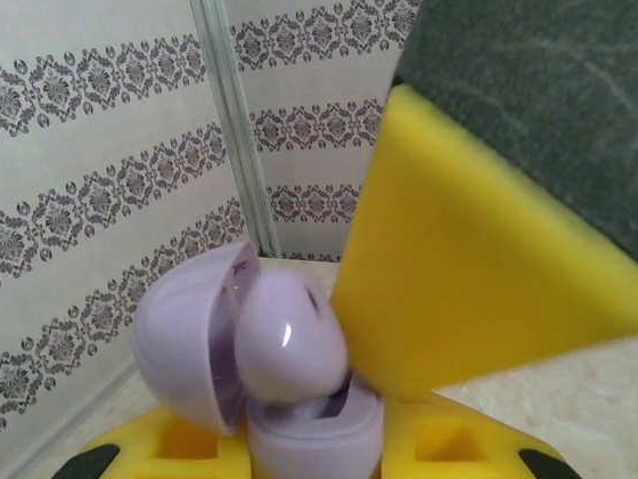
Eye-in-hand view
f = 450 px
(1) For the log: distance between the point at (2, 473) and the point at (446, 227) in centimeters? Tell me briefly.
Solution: Around 58.4 cm.
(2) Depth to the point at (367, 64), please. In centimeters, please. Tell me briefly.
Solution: 63.0 cm, roughly.
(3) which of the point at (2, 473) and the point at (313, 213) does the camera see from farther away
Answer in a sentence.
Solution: The point at (313, 213) is farther.
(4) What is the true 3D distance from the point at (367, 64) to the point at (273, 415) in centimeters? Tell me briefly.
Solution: About 63.4 cm, straight-line.
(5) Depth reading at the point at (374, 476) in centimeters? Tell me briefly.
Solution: Estimated at 6.1 cm.
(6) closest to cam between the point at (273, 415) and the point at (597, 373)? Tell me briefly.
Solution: Going with the point at (273, 415).
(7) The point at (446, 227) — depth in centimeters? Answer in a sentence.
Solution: It's about 4.4 cm away.
